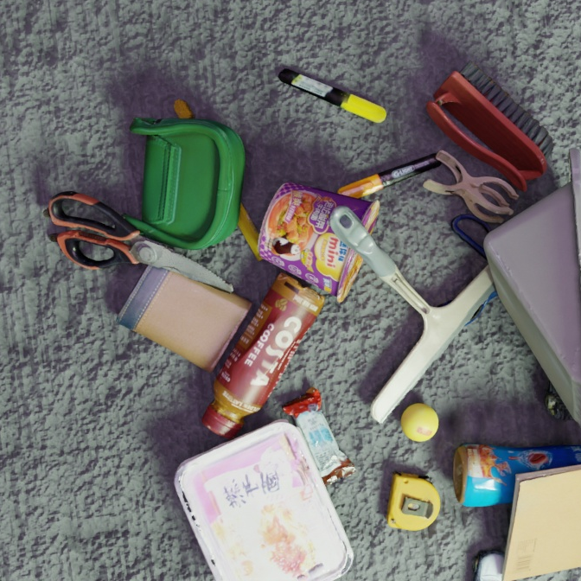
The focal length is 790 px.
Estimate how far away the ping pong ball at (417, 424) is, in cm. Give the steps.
Edge pixels: (400, 422), (439, 422)
True span across the line of sight ≈ 4.2 cm
Span in the image = 439 - 400 = 39 px
Distance = focal length · true span / span in the image = 790 · 4.2 / 39 = 85.1 cm
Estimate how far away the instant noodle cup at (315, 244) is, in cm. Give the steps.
Edge pixels: (260, 227), (362, 261)
True span across the line of sight ≈ 11.0 cm
Span in the image = √((362 - 260)² + (261 - 227)²) = 108 px
Distance = focal length · true span / span in the image = 790 · 11.0 / 108 = 80.5 cm
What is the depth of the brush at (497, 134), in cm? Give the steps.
Edge pixels: (442, 83), (545, 172)
True span across the line of sight ≈ 14.6 cm
Span in the image = √((545 - 442)² + (172 - 83)²) = 136 px
Distance = focal length · true span / span in the image = 790 · 14.6 / 136 = 84.8 cm
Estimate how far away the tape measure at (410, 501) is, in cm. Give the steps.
Edge pixels: (414, 474), (414, 531)
True span across the line of sight ≈ 6.1 cm
Span in the image = 531 - 474 = 57 px
Distance = focal length · true span / span in the image = 790 · 6.1 / 57 = 84.5 cm
